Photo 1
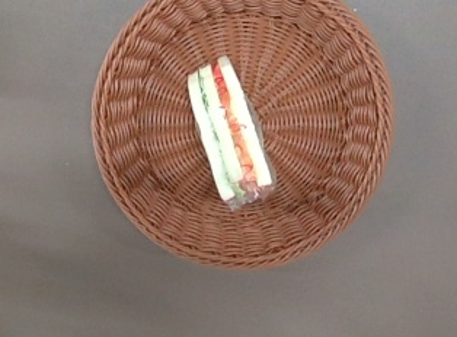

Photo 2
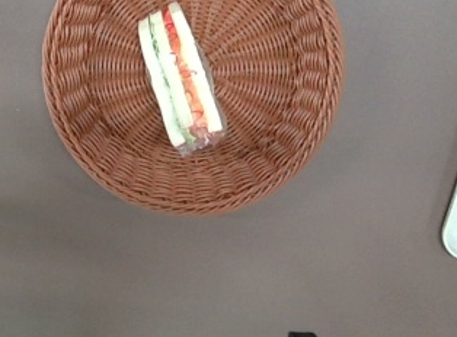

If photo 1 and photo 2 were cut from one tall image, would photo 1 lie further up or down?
up
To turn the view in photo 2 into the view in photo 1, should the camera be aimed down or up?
up
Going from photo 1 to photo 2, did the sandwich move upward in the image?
yes
